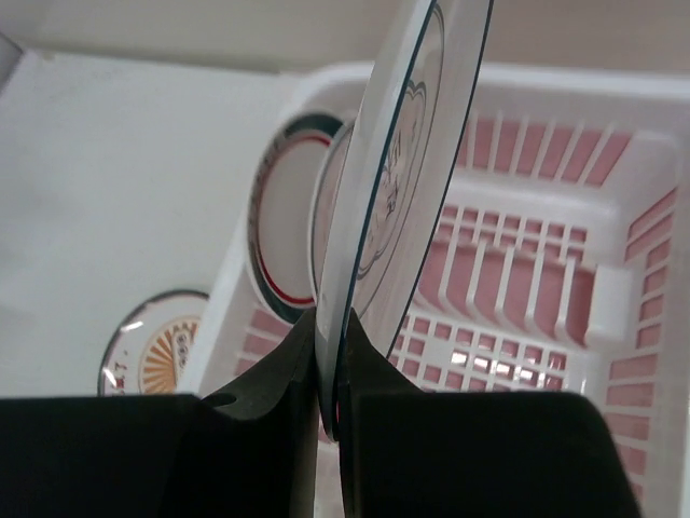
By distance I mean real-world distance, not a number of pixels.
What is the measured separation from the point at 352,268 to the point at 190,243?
448mm

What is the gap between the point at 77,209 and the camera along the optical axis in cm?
56.5

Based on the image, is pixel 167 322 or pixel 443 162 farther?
pixel 167 322

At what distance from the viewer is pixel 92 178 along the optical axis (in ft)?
1.894

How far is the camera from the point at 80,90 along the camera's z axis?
25.14 inches

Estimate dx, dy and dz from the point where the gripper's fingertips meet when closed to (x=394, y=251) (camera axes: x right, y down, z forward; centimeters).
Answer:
(2.6, -2.4, 4.4)

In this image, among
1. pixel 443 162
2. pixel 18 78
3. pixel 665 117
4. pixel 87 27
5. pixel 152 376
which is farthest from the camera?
pixel 18 78

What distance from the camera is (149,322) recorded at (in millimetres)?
478

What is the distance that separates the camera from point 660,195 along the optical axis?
1.030 feet

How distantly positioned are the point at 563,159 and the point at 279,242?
0.823ft

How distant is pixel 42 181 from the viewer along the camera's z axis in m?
0.597

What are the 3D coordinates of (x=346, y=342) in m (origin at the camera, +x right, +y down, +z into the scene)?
(0.000, 0.020, 0.106)

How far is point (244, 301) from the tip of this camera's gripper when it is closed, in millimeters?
187

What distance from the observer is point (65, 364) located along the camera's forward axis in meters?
0.495

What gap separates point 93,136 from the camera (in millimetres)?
602

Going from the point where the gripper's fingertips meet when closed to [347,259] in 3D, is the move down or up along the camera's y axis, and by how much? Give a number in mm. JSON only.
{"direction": "up", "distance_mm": 20}

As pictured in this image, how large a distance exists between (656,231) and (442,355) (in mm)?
193

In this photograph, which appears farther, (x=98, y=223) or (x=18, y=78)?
(x=18, y=78)

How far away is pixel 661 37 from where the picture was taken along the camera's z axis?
361 millimetres

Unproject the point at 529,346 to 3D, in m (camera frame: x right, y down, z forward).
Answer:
(0.161, 0.074, 0.373)

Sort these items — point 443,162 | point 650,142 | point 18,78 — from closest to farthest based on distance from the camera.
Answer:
point 443,162, point 650,142, point 18,78

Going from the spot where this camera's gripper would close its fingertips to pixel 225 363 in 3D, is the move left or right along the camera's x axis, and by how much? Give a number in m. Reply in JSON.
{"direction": "left", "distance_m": 0.085}

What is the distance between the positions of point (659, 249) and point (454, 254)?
16.5 cm

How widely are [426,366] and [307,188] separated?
0.630ft

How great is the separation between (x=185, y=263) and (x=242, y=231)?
0.691ft

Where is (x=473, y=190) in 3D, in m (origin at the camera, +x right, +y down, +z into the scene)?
(0.127, -0.072, 0.427)

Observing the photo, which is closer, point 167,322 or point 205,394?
point 205,394
